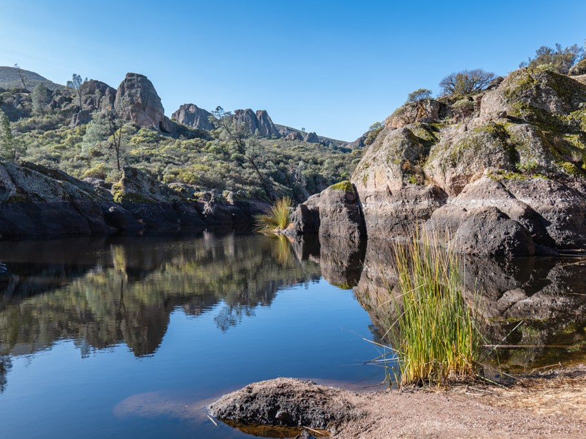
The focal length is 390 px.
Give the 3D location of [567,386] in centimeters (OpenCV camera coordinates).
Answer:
(234, 143, 336)

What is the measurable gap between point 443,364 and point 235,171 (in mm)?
46695

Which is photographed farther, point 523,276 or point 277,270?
point 277,270

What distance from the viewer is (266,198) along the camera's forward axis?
44.6 meters

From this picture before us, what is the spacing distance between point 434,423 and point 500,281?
6398 mm

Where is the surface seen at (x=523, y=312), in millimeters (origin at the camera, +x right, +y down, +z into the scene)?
(3547, 1437, 6059)

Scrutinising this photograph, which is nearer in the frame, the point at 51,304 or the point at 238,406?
the point at 238,406

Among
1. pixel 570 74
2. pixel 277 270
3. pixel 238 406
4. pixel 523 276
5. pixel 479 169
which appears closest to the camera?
pixel 238 406

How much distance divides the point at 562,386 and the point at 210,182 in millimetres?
42744

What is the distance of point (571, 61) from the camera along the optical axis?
30.8 metres

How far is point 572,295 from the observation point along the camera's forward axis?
6882 millimetres

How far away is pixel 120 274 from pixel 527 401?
1029 cm

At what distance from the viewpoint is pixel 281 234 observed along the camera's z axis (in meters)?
23.6

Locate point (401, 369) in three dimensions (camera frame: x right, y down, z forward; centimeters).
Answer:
(105, 146, 381)

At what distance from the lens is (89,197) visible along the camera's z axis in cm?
2719

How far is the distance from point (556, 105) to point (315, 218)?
41.3ft

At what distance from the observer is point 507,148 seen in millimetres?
13873

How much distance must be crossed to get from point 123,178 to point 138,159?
20022 millimetres

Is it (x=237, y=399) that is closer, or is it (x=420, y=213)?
(x=237, y=399)

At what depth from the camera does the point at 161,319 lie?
669 centimetres

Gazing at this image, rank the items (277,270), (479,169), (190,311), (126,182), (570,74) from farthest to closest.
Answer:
(126,182)
(570,74)
(479,169)
(277,270)
(190,311)

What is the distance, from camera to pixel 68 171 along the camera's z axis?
136ft

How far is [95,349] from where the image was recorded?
5342 mm
